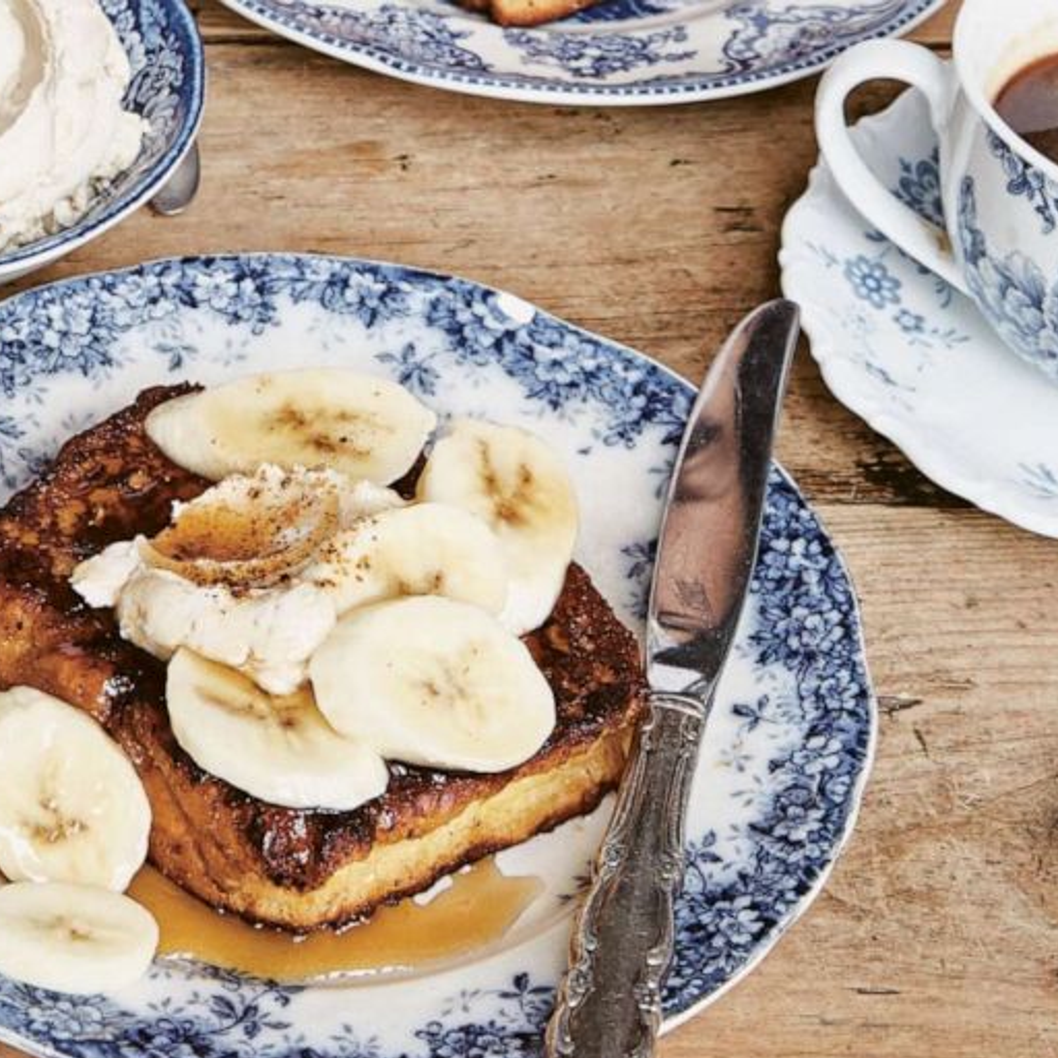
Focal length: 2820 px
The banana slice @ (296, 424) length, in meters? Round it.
Roughly 0.06 meters.

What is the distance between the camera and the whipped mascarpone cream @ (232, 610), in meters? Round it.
Roughly 0.53 meters.

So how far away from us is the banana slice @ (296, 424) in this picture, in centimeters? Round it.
Roughly 58 centimeters.

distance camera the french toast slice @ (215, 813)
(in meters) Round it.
Roughly 0.52 meters.

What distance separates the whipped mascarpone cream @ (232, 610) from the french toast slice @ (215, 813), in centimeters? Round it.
Roughly 4 centimeters.

